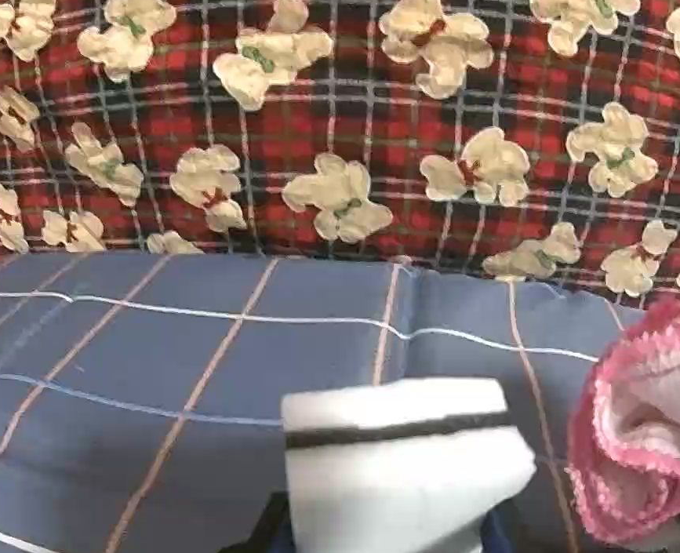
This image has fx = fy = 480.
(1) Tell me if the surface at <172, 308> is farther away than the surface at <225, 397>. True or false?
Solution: True.
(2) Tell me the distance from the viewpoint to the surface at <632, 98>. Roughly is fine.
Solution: 275 mm.
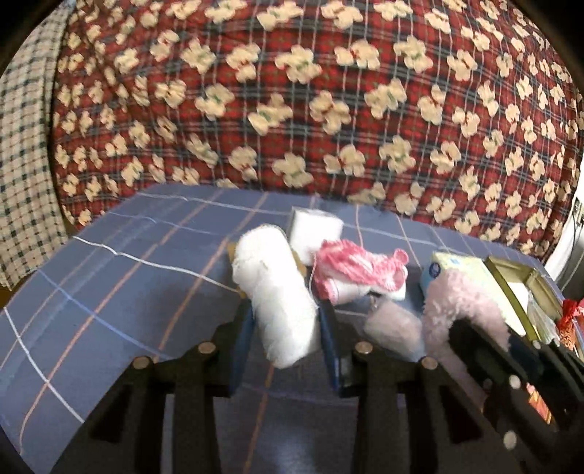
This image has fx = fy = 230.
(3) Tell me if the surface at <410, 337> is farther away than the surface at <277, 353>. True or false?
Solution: True.
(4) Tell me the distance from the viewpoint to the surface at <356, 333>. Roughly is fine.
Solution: 87 mm.
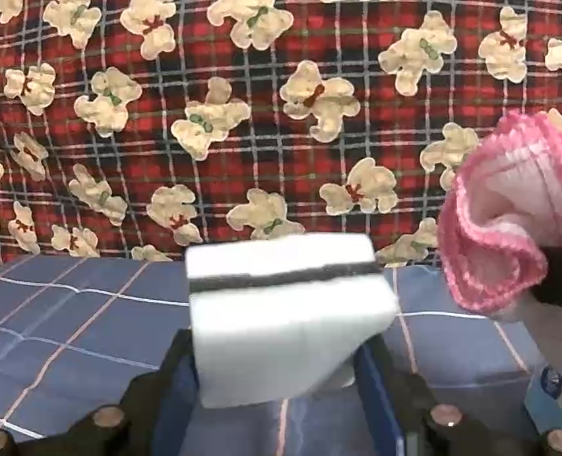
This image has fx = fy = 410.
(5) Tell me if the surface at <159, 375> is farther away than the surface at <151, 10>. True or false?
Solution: False.
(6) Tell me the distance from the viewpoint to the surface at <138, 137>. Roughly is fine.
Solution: 373 mm.
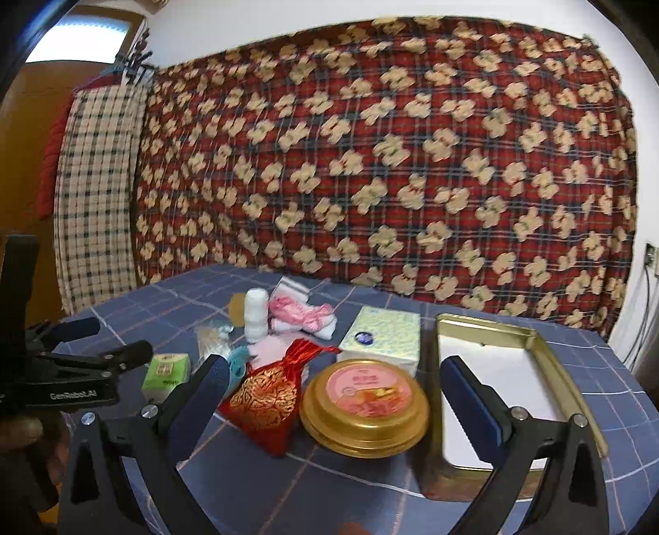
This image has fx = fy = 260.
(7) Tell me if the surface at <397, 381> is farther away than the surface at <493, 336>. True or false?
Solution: False.
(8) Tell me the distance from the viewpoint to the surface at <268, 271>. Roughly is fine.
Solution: 711 mm.
